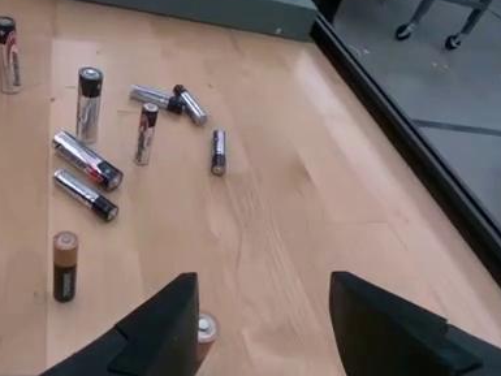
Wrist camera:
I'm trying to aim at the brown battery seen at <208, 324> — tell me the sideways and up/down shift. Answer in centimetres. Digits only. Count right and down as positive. [-1.6, +3.9]
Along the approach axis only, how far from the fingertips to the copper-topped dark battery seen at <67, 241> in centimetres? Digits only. 6.6
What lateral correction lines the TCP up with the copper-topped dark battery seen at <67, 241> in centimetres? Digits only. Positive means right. -7.6
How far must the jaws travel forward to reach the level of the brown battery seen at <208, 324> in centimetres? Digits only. 4.0
